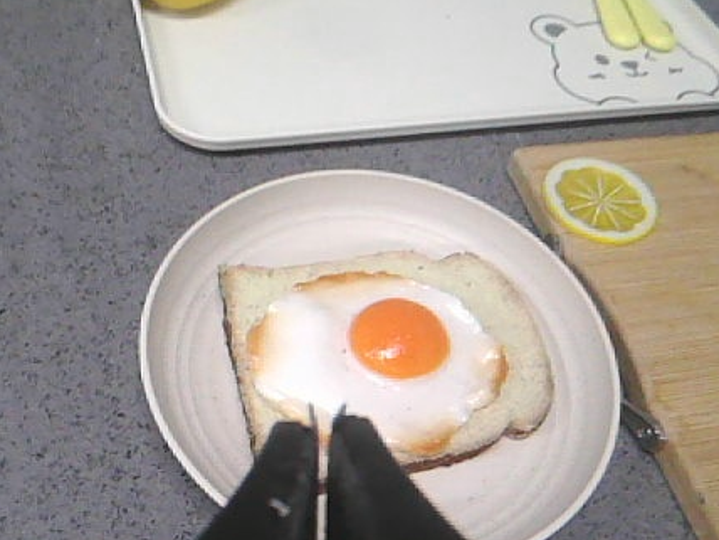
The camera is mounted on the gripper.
Could you estimate how far the sandwich at [385, 357] is from the camera? In cm, please. Digits only.
=> 33.4
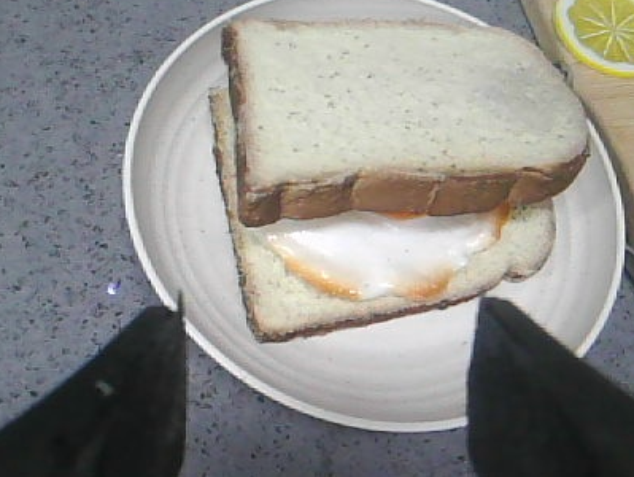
Could you estimate how far the white dish at [172, 223] is from the camera? In cm, please. Digits only.
=> 30.1
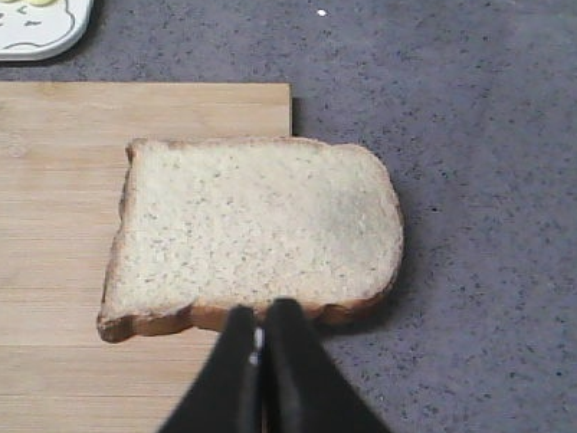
Could you estimate how far the bread at [251, 232] is from the camera? In cm, please. Digits only.
=> 33.9
